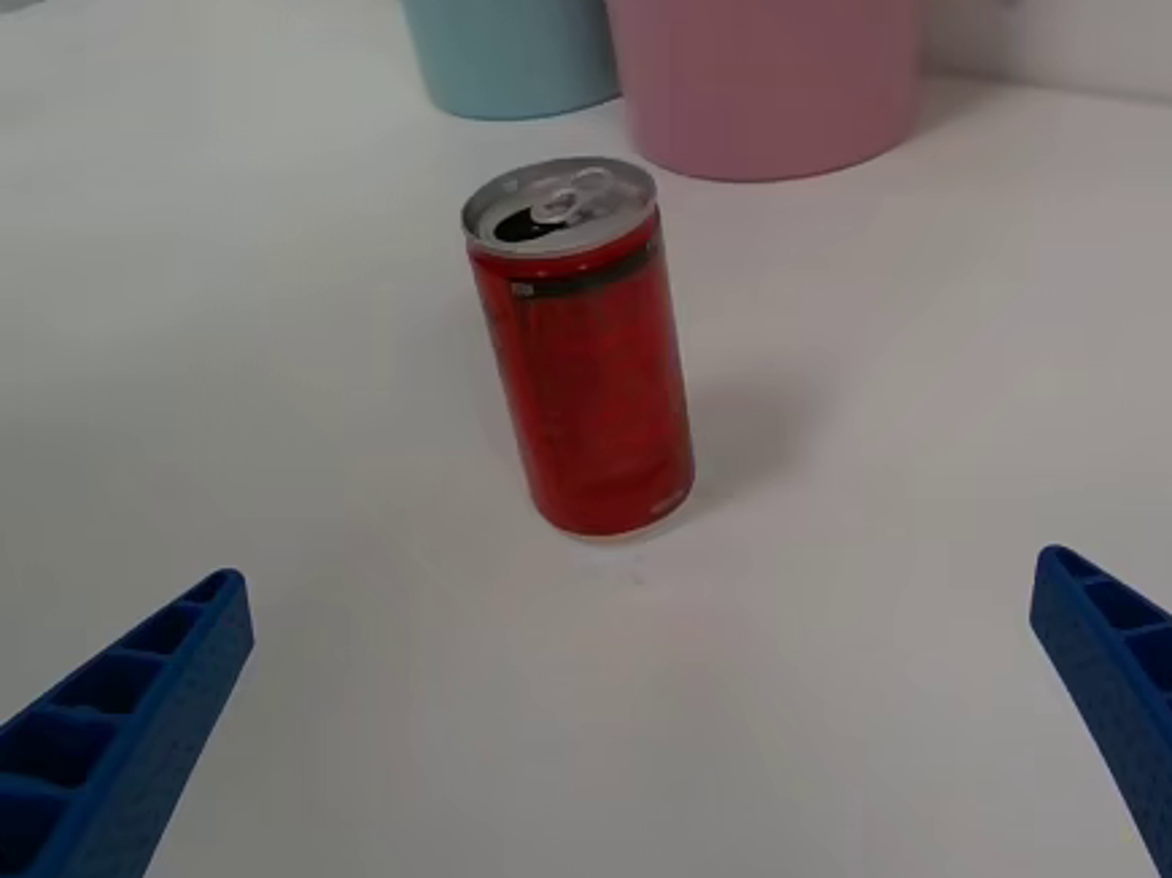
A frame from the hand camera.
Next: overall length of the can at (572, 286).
4 inches

